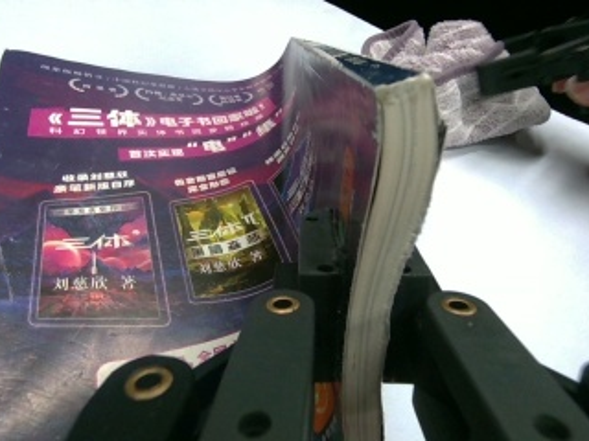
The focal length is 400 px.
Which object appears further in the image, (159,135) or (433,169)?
(159,135)

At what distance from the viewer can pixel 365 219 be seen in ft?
0.211

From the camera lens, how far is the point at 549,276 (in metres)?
0.207

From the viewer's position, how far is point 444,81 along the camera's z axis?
0.274 m

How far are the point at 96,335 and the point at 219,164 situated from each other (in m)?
0.106

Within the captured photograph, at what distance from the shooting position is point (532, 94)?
12.11 inches

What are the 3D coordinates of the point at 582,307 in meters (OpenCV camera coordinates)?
(0.144, 0.044, 0.193)

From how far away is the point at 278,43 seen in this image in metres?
0.385

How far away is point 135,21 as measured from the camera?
1.143ft

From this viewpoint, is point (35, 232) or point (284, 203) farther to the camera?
point (284, 203)

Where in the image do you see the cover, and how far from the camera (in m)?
(102,228), 0.159 m

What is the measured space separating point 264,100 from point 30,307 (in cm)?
18.4

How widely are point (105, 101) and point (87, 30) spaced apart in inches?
5.14

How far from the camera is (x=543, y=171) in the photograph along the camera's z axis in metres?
0.302

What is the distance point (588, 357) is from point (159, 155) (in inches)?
8.65

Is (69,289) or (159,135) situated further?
(159,135)

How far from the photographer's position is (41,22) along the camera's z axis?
1.000 feet

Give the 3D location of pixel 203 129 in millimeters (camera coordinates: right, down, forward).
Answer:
(-52, -52, 229)
